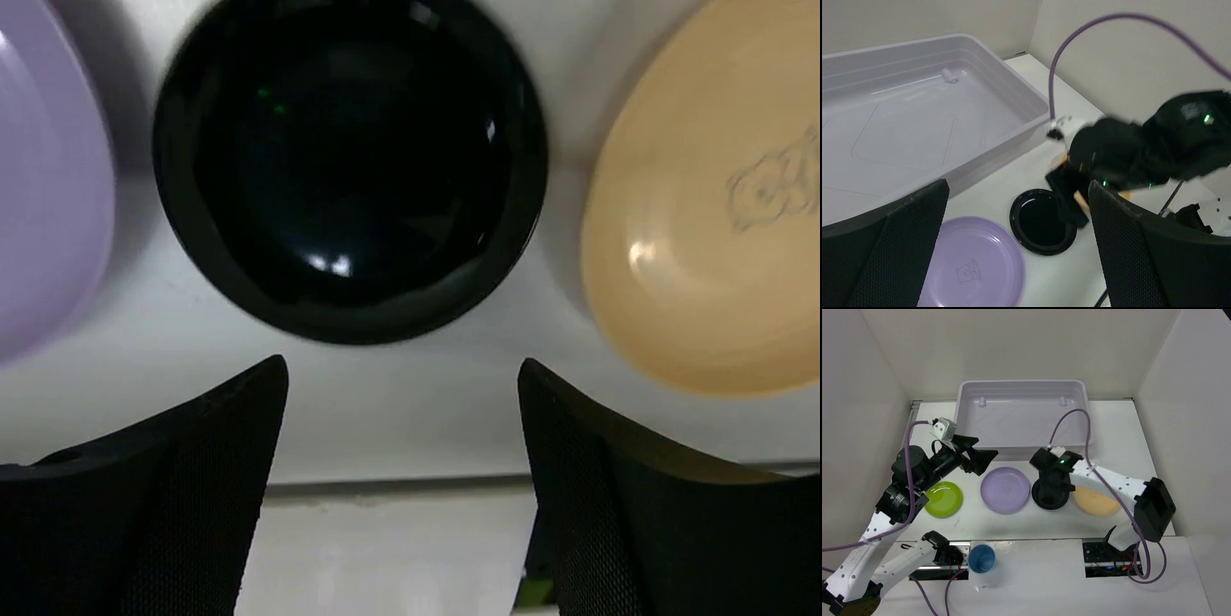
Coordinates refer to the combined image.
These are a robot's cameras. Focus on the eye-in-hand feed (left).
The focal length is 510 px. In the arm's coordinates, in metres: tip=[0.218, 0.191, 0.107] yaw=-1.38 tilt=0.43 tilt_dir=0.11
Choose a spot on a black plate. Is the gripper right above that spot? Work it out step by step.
Black plate: pixel (350, 167)
Spot straight below the gripper: (403, 268)
Offset right in the image ≈ -0.020 m
Offset up in the image ≈ 0.045 m
Image right, in the arm's axes = (cos(yaw), sin(yaw)) = (cos(-1.38), sin(-1.38)) = (0.190, -0.982)
Image up, in the arm's axes = (-sin(yaw), cos(yaw)) = (0.982, 0.190)
Move = offset right * image right + offset up * image up = -0.020 * (0.190, -0.982) + 0.045 * (0.982, 0.190) = (0.040, 0.028) m
New position = tip + move = (0.218, 0.191) + (0.040, 0.028) = (0.258, 0.219) m
Length of the move = sqrt(0.040^2 + 0.028^2) = 0.049 m
Lined up (within 0.02 m)? 0.049 >= 0.02, so no
